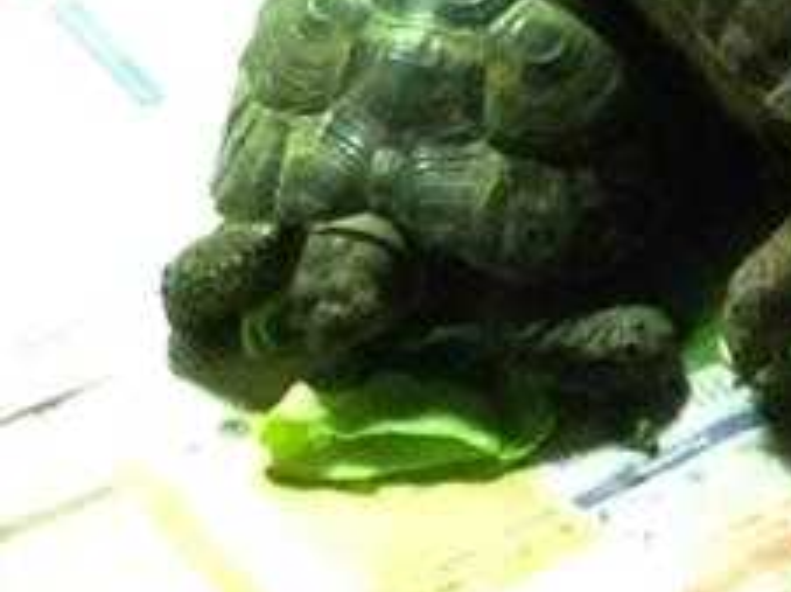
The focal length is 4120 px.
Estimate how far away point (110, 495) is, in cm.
100.7
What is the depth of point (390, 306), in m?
1.008
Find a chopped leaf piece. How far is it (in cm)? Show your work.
Pixel: (400, 432)
Endpoints: (260, 439), (551, 422)
Apparent size = √((551 - 260)² + (439 - 422)²) = 291 px
True size ≈ 7.2 cm
Distance = focal length × true size / apparent size = 4120 × 7.2 / 291 = 101.9 cm
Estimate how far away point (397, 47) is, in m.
1.006
